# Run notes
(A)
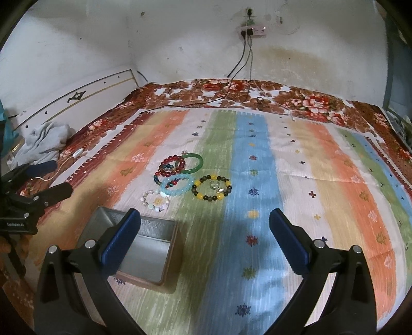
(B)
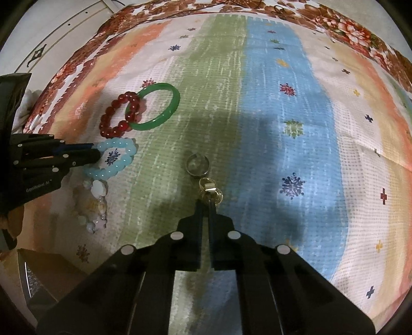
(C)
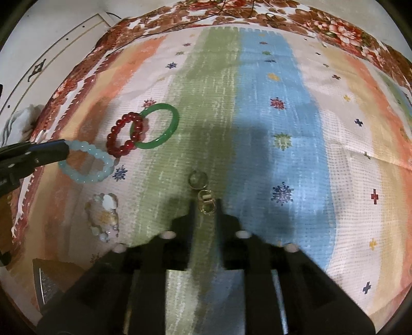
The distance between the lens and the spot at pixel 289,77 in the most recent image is 205mm.
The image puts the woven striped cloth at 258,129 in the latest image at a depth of 173mm.
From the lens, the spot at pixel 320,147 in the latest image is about 148mm away.
